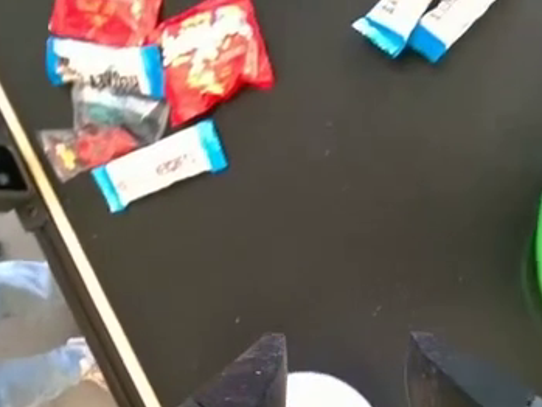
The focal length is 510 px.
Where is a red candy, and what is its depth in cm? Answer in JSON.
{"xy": [215, 58], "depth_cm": 33.5}
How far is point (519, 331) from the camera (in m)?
0.322
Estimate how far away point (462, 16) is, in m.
0.301
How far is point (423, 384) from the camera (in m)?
0.093
